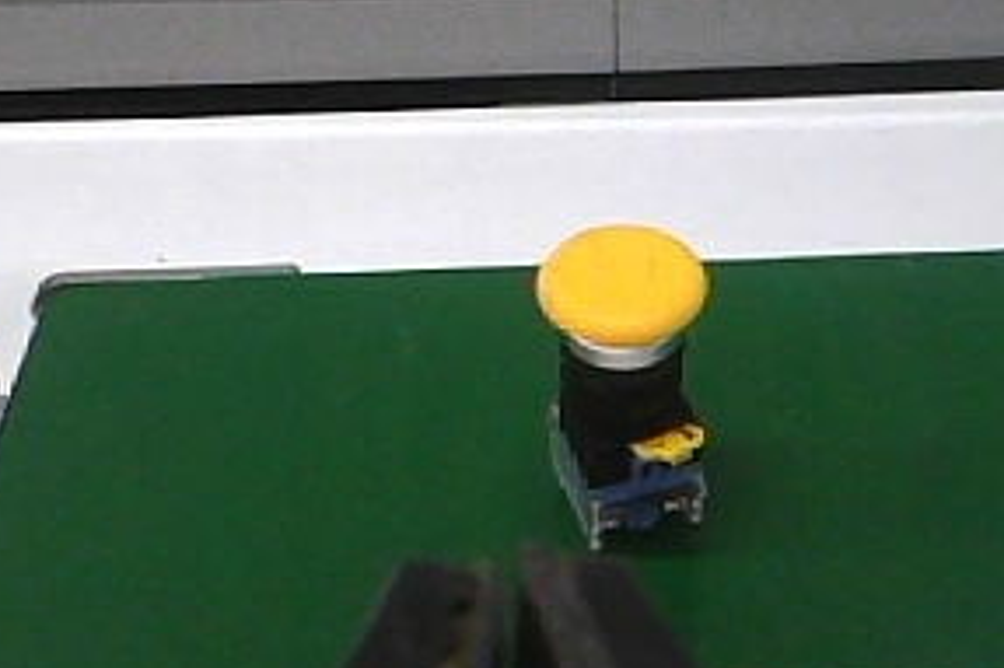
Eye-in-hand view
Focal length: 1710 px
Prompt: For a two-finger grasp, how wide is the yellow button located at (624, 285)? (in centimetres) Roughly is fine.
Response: 4

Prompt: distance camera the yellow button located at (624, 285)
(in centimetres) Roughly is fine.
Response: 39

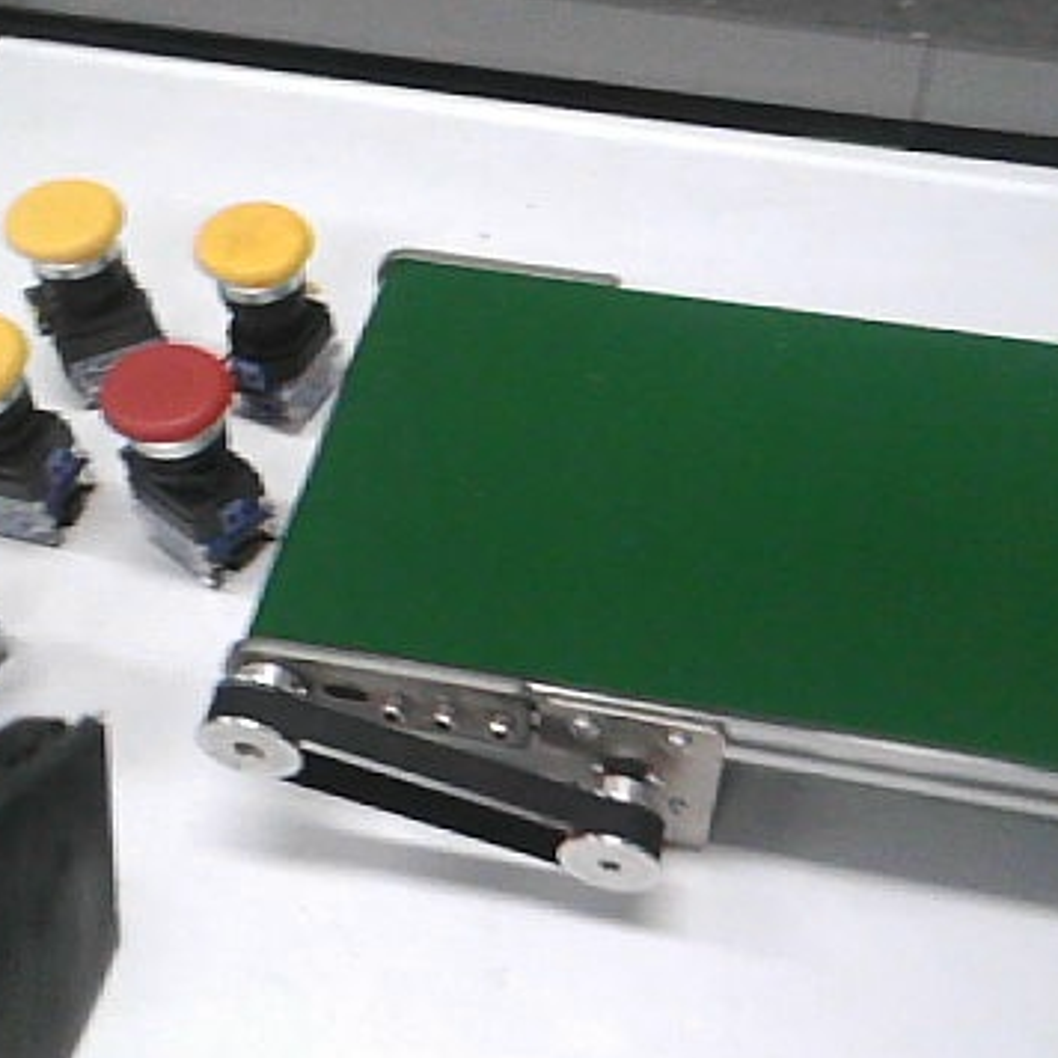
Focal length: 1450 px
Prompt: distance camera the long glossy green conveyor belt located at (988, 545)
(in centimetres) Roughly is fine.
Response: 41

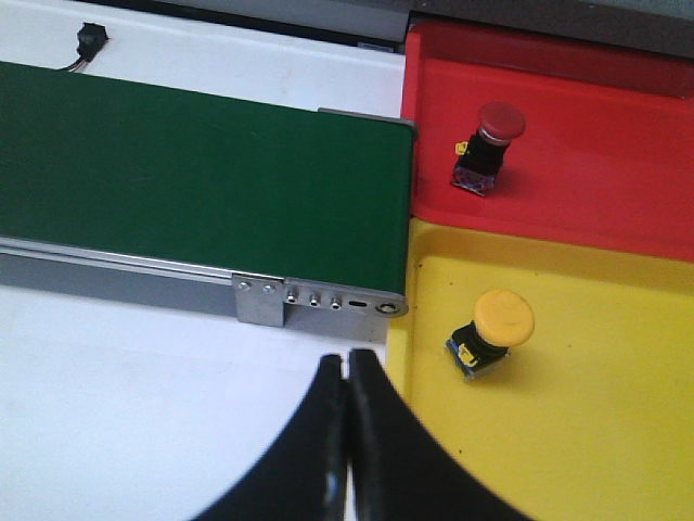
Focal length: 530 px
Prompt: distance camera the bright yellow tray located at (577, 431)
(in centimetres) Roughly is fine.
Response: 37

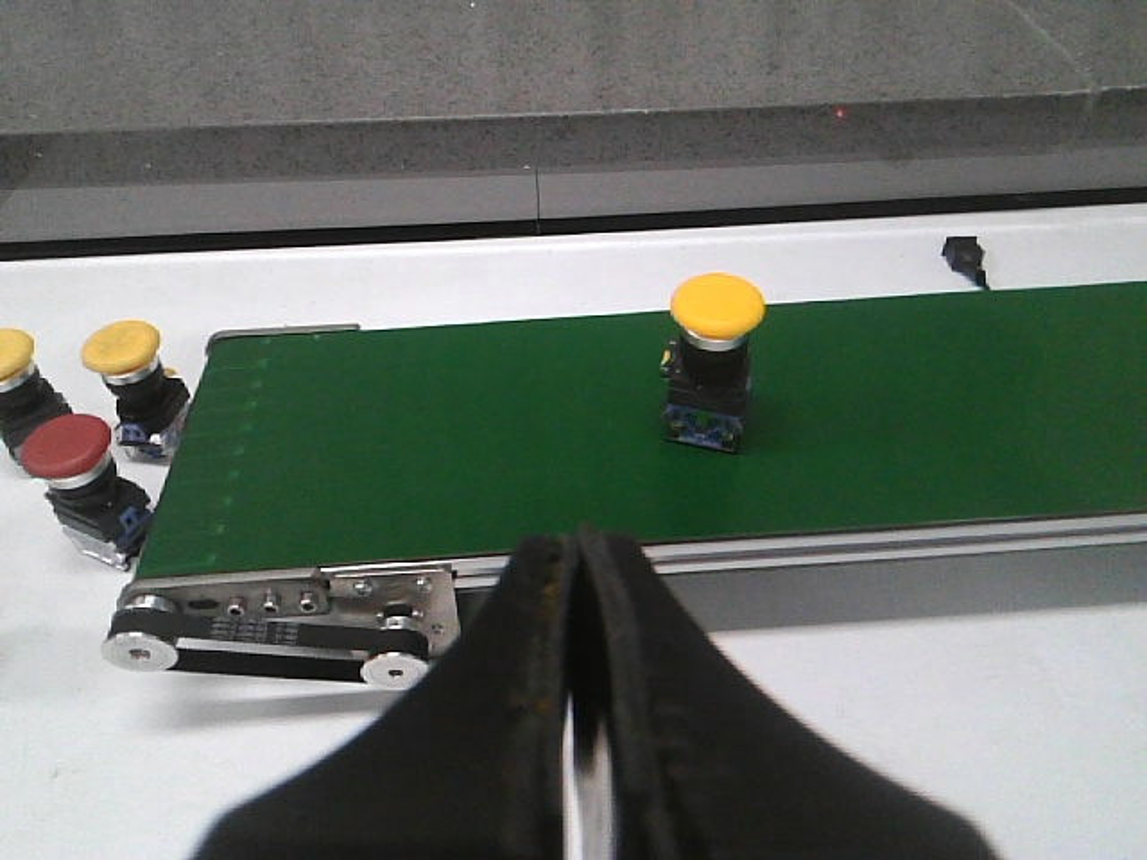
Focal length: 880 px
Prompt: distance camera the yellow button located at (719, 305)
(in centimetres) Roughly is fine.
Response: 35

